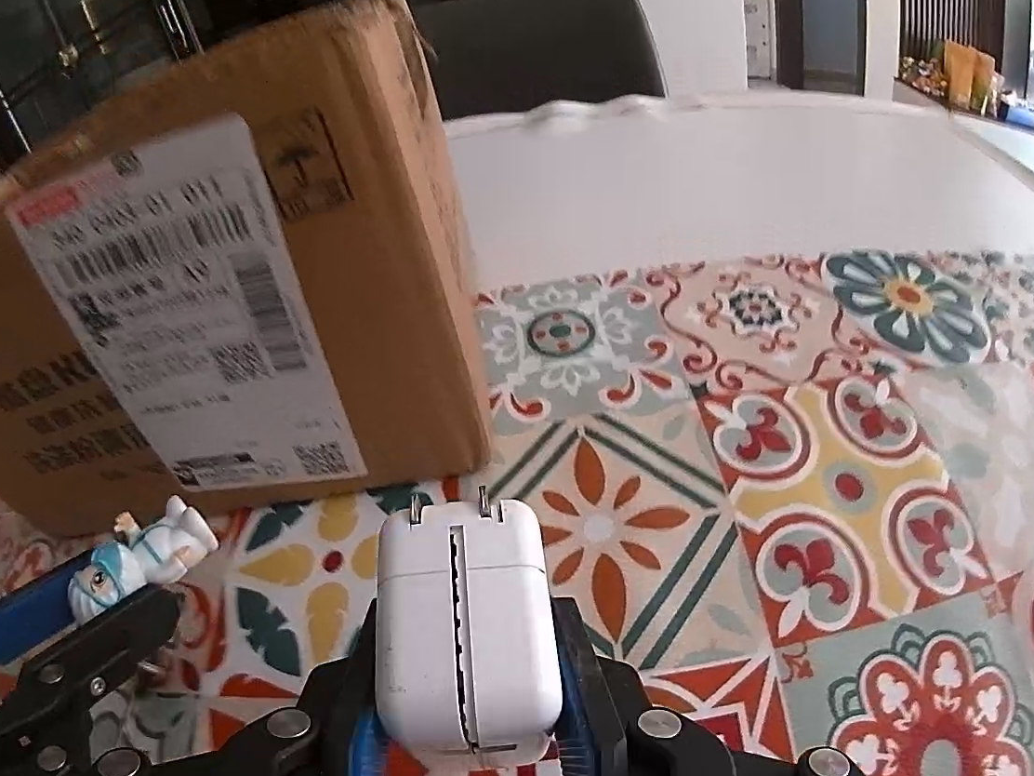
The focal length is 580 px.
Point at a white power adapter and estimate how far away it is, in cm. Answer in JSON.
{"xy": [465, 632], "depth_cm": 8.7}
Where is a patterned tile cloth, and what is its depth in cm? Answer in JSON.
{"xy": [894, 510], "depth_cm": 15.7}
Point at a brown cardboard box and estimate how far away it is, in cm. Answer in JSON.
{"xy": [52, 384], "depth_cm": 15.4}
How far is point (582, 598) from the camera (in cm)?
16.9
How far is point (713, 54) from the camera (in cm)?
100.9
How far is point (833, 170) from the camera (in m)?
0.307
